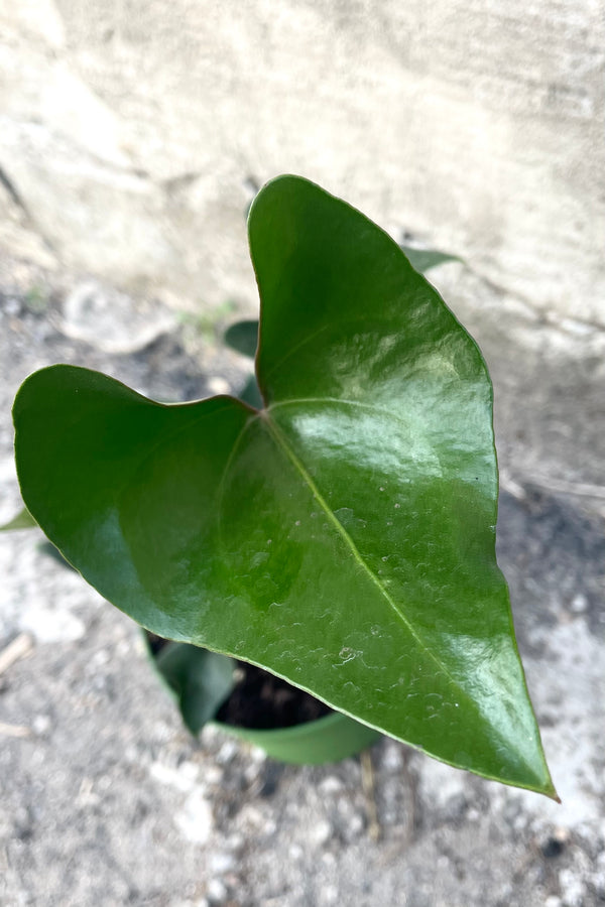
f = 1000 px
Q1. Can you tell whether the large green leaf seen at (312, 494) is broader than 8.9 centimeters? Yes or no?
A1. yes

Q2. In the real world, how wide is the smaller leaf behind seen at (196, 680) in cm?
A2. approximately 3.5 centimeters

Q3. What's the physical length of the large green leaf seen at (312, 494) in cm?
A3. approximately 18.6 centimeters

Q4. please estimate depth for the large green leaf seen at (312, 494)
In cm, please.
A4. approximately 30.6 centimeters

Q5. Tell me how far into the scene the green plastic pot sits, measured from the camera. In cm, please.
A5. approximately 45.9 centimeters

